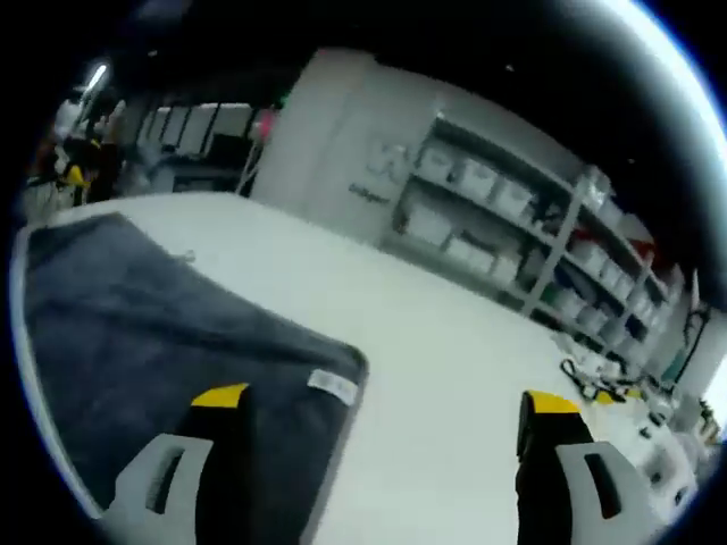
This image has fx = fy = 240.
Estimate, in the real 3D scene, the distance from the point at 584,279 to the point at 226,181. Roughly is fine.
4.5 m
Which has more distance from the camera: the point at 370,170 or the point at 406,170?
the point at 370,170
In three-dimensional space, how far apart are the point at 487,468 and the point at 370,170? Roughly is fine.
2.6 m
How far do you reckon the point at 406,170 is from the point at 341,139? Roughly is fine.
1.1 m
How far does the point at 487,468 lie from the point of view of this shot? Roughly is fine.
0.2 m
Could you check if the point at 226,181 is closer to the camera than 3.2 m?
yes
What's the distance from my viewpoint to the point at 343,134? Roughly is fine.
2.2 m
